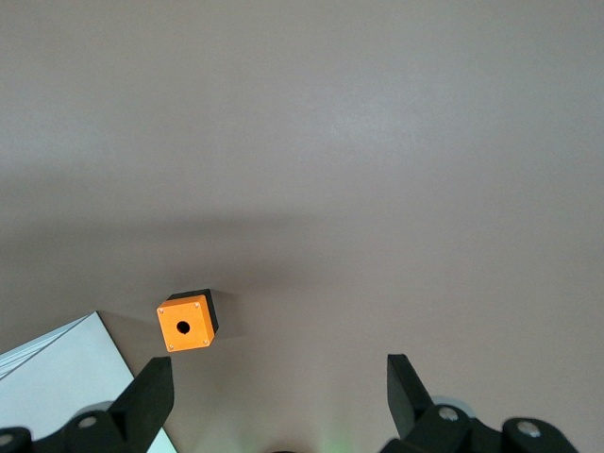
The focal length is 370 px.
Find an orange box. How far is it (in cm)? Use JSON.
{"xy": [187, 315], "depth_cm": 59.0}
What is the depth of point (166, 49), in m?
0.57
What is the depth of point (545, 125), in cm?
57.8
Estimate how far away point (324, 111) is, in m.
0.58
